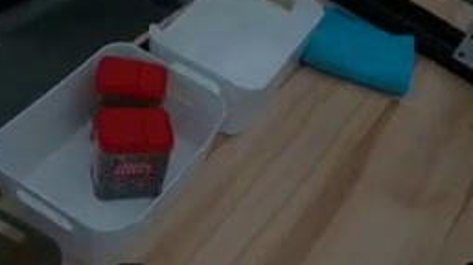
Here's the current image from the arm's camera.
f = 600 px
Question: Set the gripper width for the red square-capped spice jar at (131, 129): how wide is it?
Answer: 62 millimeters, roughly.

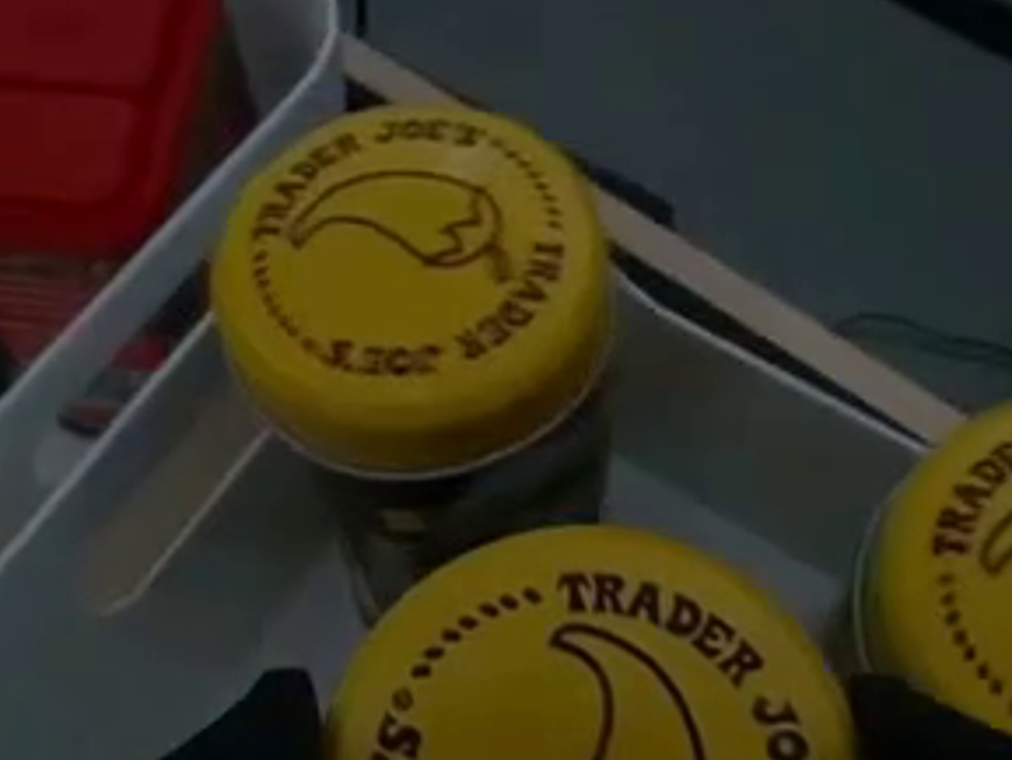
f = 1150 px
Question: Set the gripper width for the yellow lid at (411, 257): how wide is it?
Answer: 46 millimeters, roughly.

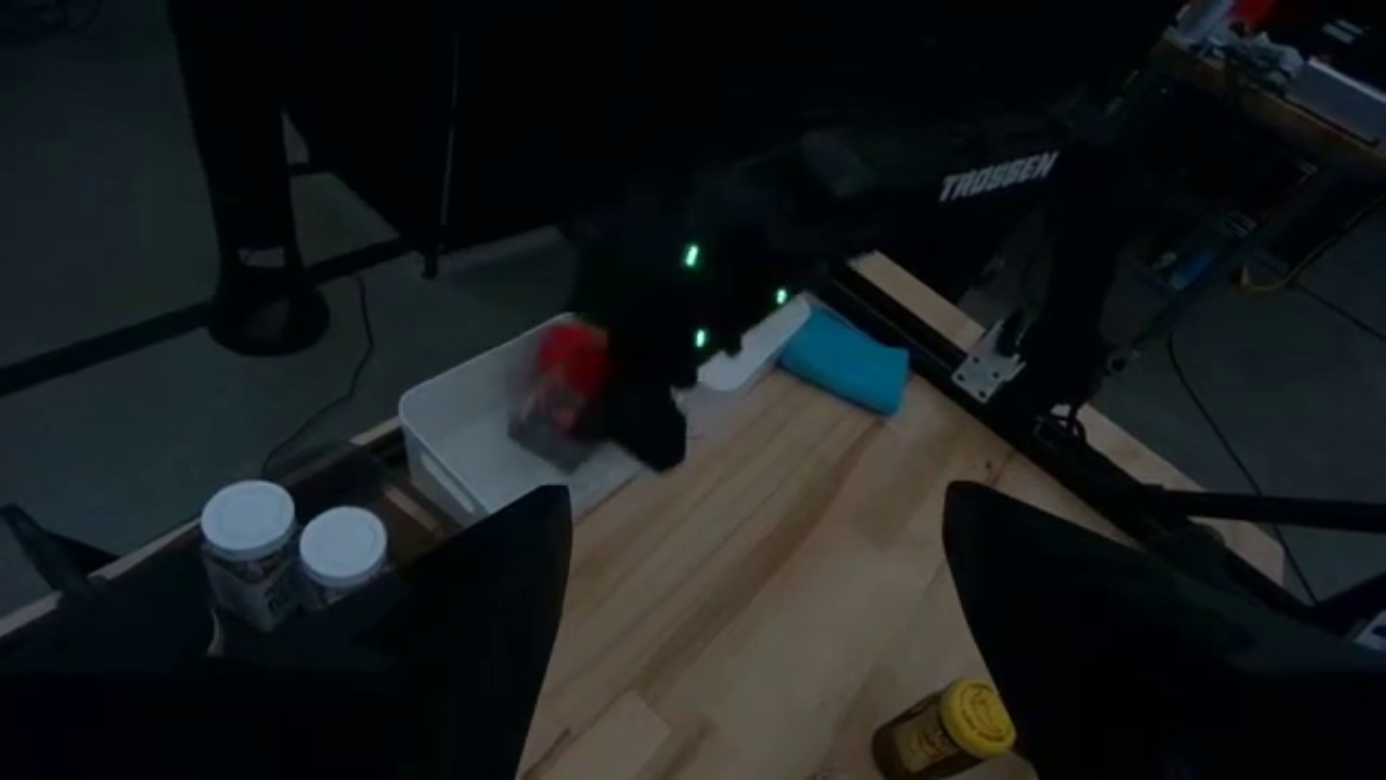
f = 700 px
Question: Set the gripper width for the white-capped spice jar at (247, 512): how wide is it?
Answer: 46 millimeters, roughly.

